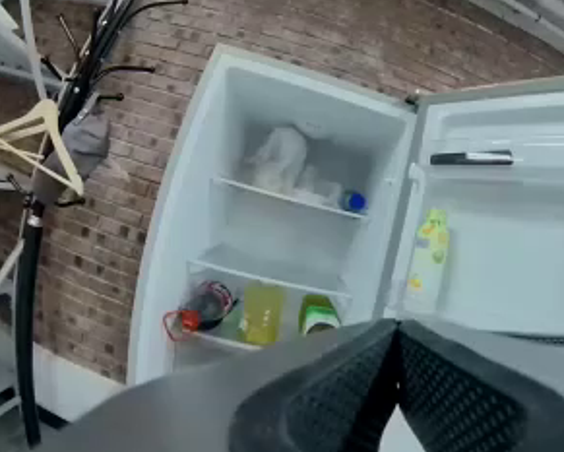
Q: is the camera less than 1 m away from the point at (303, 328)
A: yep
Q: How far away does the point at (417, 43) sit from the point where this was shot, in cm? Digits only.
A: 113.3
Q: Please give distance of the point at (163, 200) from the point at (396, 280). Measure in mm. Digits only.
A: 468
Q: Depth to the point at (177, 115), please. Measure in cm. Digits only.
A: 121.3
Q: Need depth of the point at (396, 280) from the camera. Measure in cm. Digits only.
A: 47.8
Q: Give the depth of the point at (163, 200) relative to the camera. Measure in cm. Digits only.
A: 61.2
